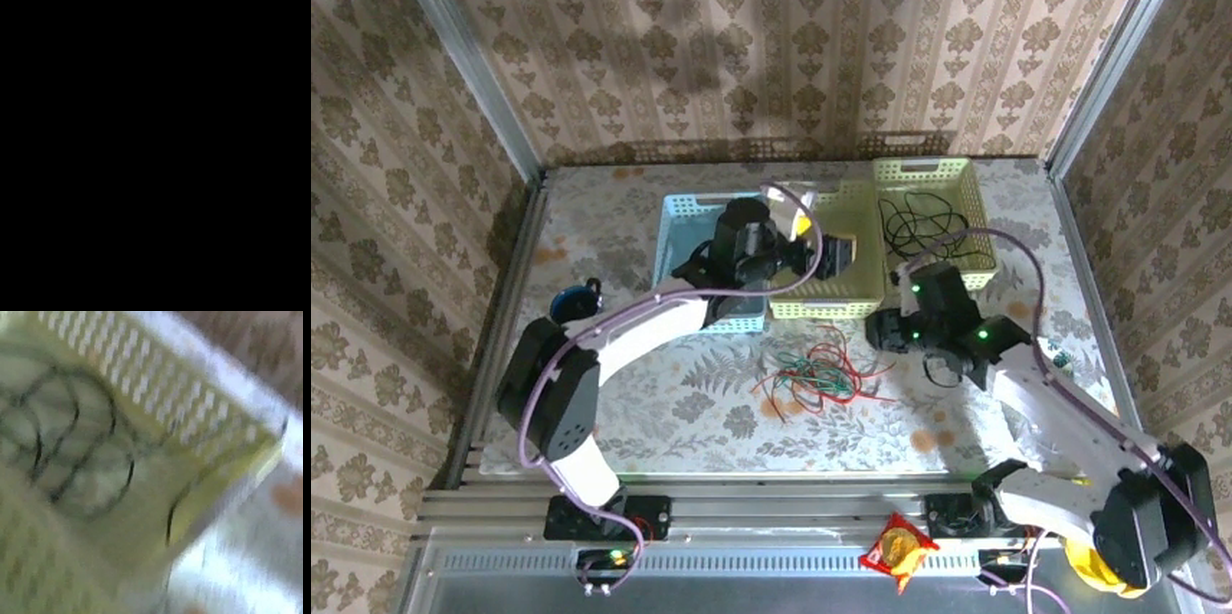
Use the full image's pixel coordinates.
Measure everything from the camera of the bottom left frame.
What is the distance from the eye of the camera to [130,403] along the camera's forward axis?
19.28 inches

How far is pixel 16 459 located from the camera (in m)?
0.40

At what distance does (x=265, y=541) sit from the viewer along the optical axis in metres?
0.46

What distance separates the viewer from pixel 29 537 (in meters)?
0.29

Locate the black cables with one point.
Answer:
(55, 429)

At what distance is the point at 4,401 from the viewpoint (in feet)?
1.44

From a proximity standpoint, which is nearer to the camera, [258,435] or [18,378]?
[258,435]

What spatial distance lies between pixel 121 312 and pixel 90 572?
26.1 cm

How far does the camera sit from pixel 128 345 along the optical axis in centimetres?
46.5

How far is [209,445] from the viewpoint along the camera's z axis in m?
0.46

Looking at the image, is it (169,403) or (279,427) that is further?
(279,427)

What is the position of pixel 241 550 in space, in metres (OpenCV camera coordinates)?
(0.073, 0.072, 0.443)

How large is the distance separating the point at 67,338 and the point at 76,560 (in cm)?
28.7

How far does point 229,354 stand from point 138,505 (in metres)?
0.35

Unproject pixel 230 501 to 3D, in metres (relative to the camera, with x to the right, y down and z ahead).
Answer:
(0.051, 0.025, 0.350)

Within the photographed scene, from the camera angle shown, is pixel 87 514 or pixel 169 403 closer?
pixel 87 514

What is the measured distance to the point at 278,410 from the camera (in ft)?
1.98

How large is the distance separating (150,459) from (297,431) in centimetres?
20.6
